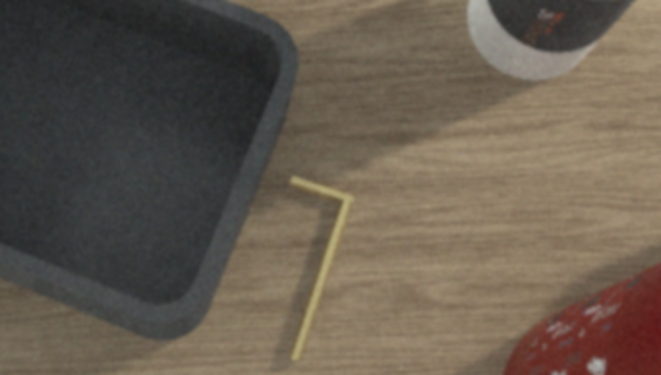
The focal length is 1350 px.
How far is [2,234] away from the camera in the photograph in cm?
59.5

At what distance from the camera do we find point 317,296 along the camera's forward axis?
601 millimetres

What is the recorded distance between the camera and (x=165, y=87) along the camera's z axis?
61.7 cm

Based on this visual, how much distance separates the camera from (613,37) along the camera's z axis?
0.65m

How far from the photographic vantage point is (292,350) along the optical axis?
596mm

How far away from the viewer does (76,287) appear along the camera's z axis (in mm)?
526

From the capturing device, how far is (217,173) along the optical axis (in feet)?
2.00
